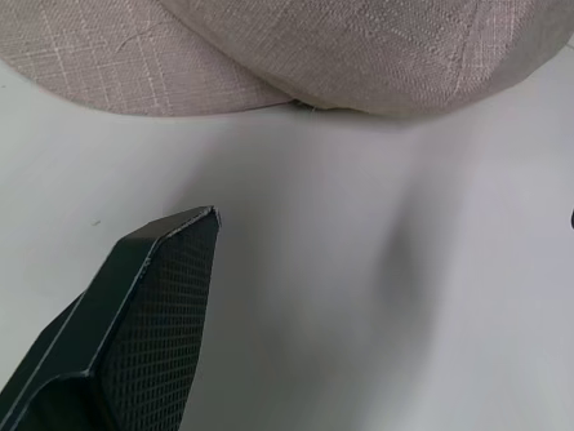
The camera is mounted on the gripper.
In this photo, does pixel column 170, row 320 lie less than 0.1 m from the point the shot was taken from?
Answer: yes
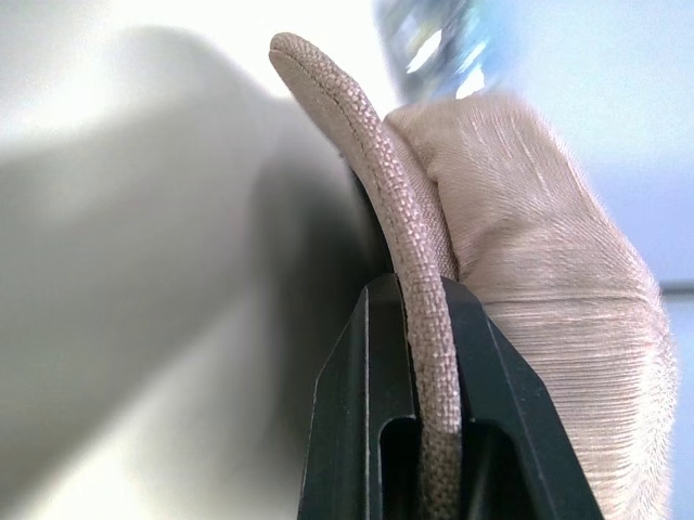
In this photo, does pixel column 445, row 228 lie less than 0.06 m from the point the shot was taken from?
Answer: no
